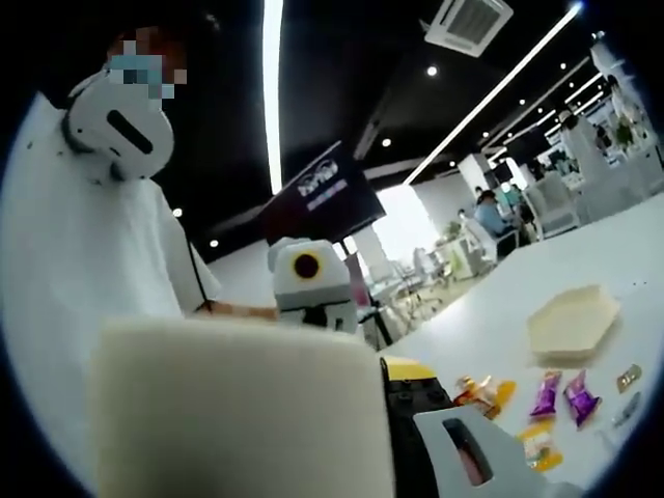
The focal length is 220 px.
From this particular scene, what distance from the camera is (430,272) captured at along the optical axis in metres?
3.725

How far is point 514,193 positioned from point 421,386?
161.94 inches

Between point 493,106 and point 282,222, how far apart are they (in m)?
5.159

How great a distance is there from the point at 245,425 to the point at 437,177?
20.504 feet

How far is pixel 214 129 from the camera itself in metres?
1.878

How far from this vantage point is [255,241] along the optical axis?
15.077 feet

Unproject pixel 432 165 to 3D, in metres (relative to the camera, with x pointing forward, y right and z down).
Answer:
(4.968, 2.485, -2.373)

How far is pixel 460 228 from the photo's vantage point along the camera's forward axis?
3.870m

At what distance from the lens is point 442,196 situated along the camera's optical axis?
513.4 centimetres

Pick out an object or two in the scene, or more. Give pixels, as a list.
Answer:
- large cream block [239,414]

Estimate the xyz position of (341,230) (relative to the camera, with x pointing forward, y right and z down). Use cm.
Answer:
(88.2, 2.2, -10.5)

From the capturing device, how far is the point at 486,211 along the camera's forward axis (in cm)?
194.4

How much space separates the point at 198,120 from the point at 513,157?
363.7 centimetres

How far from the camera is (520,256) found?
2.448 ft

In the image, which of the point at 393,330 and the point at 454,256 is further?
the point at 454,256

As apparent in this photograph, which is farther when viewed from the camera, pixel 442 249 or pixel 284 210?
pixel 442 249

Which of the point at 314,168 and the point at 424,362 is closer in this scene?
the point at 424,362

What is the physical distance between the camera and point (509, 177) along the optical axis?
8.539 ft
